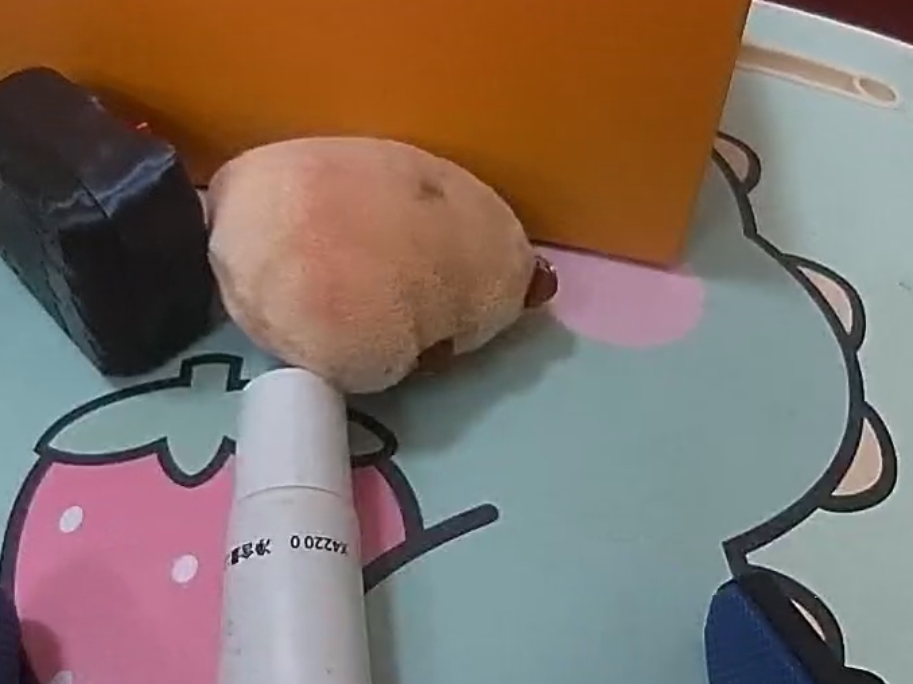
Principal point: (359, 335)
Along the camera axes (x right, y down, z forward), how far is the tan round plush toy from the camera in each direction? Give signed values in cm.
(0.1, -1.3, 12.4)
